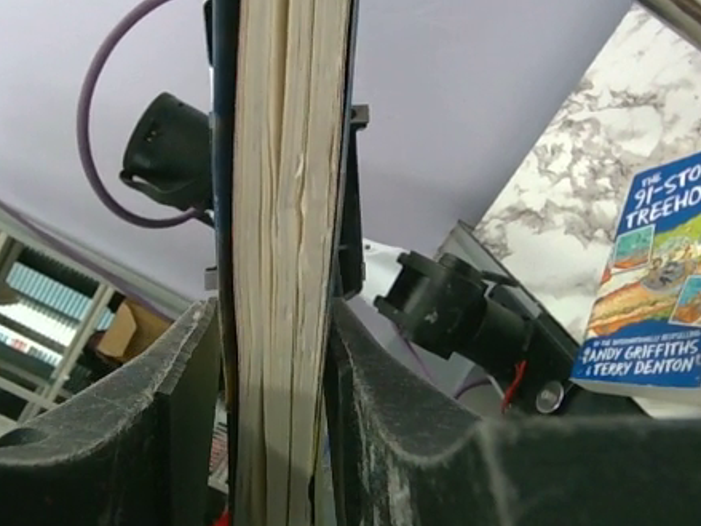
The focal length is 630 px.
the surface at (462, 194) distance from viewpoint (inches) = 35
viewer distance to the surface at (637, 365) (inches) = 19
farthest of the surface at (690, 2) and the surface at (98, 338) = surface at (98, 338)
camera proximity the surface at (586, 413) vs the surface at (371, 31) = surface at (586, 413)
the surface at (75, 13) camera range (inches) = 29
